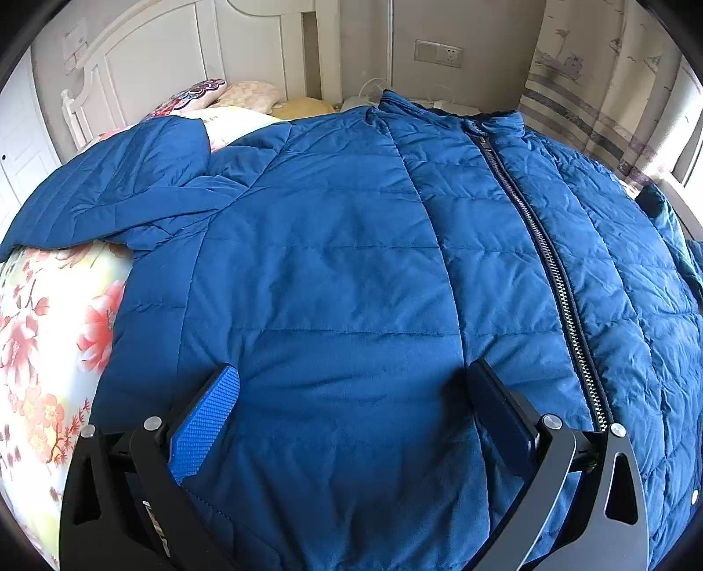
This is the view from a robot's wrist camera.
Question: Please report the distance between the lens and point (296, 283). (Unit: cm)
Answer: Looks like 13.2 centimetres.

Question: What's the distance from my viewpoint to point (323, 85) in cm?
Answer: Approximately 77.3 centimetres.

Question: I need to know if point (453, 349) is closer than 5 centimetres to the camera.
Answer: No.

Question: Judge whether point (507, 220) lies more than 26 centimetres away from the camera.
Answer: No.

